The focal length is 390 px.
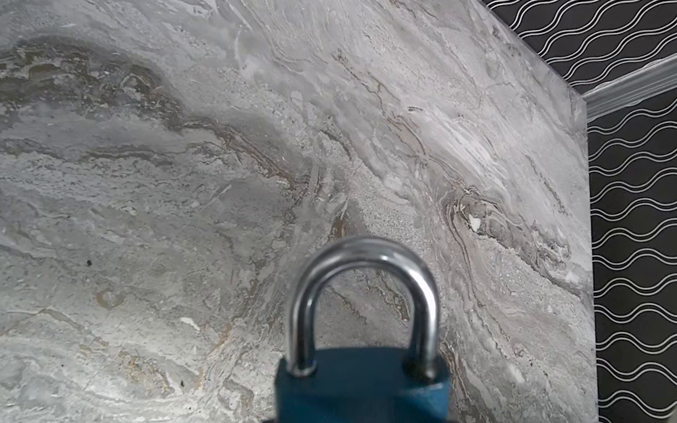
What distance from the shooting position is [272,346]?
0.30 metres

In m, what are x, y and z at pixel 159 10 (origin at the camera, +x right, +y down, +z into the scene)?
(-0.132, -0.139, 0.302)

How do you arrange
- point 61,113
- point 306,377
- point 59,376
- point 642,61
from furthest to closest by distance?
point 642,61 → point 61,113 → point 59,376 → point 306,377

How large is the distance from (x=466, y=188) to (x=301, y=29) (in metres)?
0.25

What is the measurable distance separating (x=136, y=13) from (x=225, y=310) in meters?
0.21

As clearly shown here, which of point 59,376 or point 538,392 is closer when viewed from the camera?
point 59,376

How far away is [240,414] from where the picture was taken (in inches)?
10.95

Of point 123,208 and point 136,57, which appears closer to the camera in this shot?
point 123,208

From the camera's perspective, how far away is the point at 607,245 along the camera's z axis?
25.00 inches

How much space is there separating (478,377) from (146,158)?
14.88 inches

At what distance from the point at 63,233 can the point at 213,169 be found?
10.0 centimetres

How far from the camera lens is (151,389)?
0.25 meters

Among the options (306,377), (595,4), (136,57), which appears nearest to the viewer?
(306,377)

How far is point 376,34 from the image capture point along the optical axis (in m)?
0.42

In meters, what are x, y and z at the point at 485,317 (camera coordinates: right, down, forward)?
(0.172, 0.116, 0.436)

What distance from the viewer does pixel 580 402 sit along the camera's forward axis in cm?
50.9

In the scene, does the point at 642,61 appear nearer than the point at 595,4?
No

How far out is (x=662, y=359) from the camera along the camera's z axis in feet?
1.70

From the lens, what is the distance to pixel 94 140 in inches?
10.37

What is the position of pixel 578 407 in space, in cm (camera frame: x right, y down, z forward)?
(33.4, 25.3, 50.4)

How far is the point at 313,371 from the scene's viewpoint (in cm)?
8.3

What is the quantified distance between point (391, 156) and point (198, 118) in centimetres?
19.0

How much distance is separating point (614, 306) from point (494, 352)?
1.031 ft
